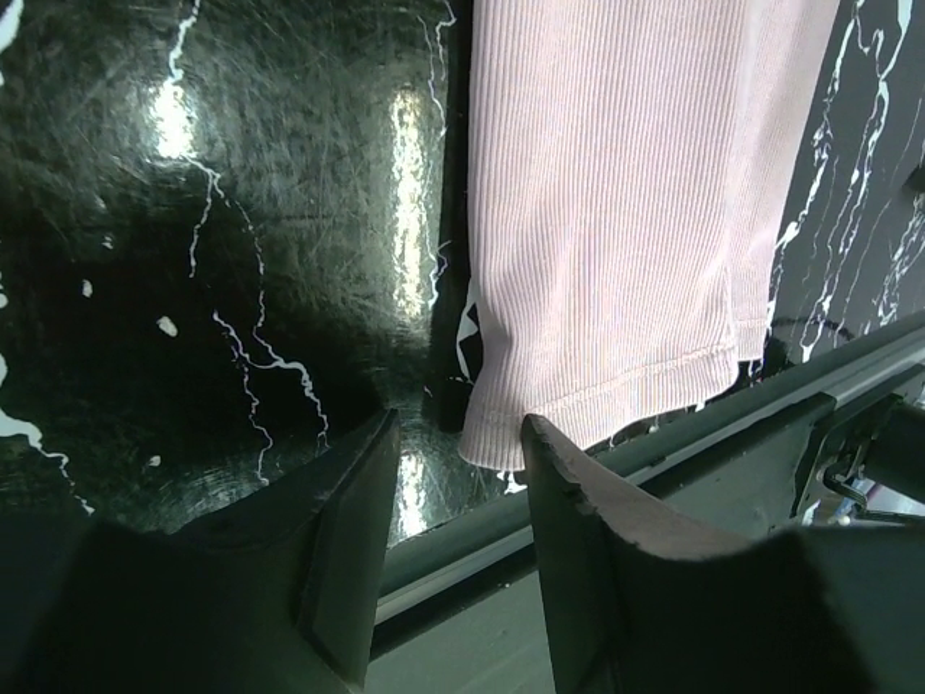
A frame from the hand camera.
In a straight line, how far is the ribbed pink cloth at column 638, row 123 from the fingertips (meters)?
Answer:
About 0.098 m straight-line.
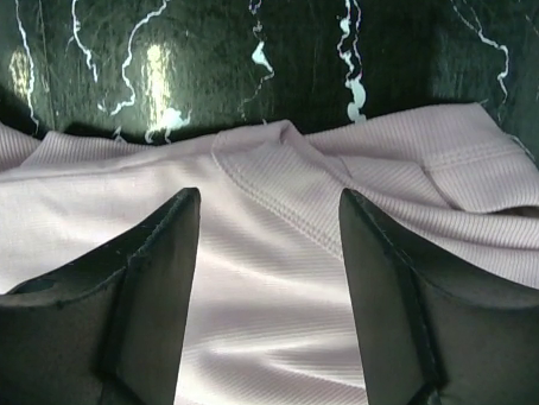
In a straight line, how far is the cloth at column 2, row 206 from the fingertips (meters)?
Answer:
About 0.106 m straight-line.
